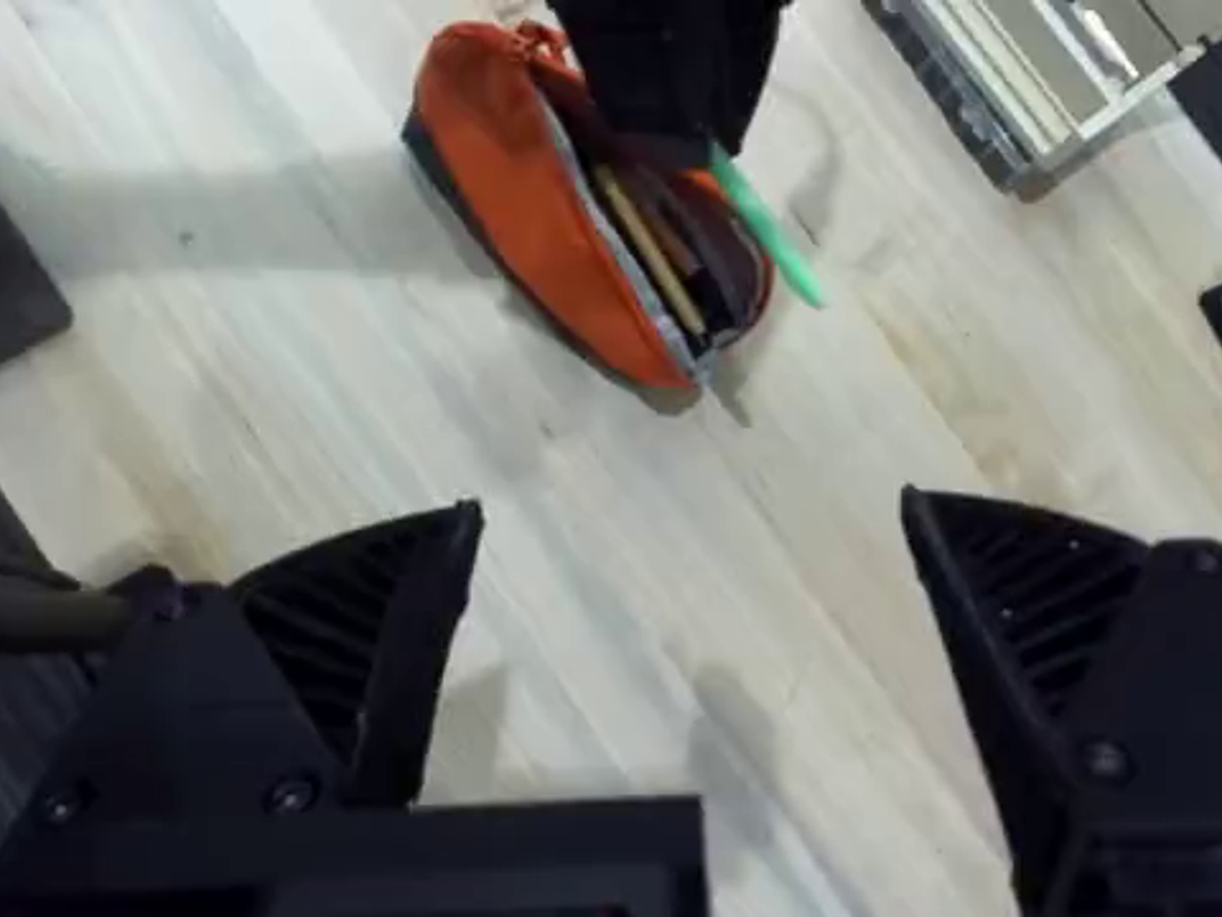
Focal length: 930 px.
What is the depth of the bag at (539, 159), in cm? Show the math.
Real size: about 22.2 cm
Edges: (428, 52), (729, 342)
Size in the image = sqrt((729 - 428)^2 + (342 - 52)^2) = 418 px
Depth = focal length * real size / size in the image = 930 * 22.2 / 418 = 49.4 cm
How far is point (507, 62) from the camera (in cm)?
46.9
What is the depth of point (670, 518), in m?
0.530
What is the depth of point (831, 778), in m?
0.519
